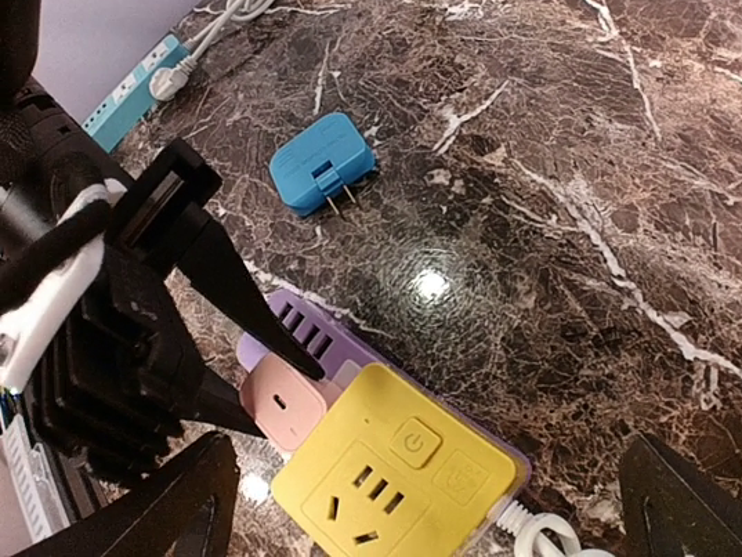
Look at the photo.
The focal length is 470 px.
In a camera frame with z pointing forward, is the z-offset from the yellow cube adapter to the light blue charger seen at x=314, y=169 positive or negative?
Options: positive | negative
positive
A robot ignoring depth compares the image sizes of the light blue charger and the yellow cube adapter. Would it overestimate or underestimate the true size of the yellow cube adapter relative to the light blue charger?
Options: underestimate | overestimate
overestimate
